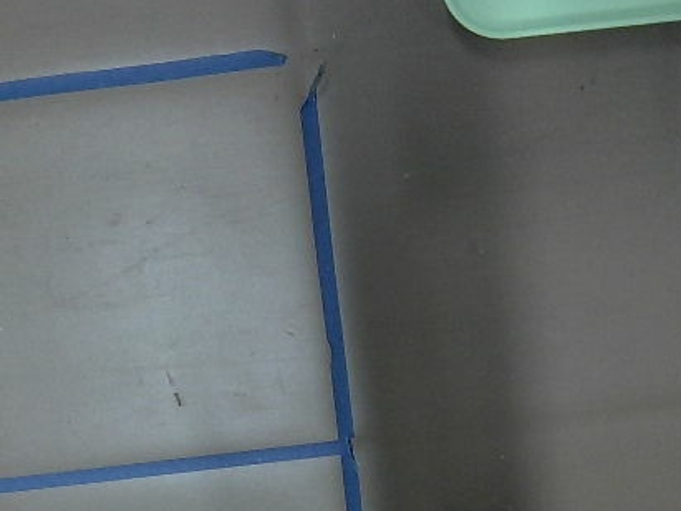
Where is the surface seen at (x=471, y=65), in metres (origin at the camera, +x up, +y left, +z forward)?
(0.107, -0.074, 0.447)

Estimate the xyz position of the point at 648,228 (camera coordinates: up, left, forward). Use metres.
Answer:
(0.016, -0.184, 0.467)

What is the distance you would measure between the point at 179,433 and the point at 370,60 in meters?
0.256

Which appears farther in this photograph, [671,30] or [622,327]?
[622,327]

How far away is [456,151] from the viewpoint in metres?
0.456

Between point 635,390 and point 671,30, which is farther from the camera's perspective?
point 635,390

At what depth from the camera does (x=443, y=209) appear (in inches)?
18.21

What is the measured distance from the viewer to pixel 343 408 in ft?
1.591

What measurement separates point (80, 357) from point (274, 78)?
0.676 ft

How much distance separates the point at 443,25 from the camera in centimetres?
44.2

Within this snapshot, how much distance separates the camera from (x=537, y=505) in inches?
19.72

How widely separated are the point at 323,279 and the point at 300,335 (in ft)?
0.126

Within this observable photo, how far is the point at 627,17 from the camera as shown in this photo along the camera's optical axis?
1.451ft

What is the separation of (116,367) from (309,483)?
143 millimetres

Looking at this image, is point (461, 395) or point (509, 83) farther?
point (461, 395)

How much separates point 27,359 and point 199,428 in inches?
4.51

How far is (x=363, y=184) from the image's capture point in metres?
0.458

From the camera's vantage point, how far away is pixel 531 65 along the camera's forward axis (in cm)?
44.8

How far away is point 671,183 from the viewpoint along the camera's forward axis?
1.516 ft

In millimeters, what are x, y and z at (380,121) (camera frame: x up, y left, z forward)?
(77, -23, 452)

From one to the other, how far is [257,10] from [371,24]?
0.064 m
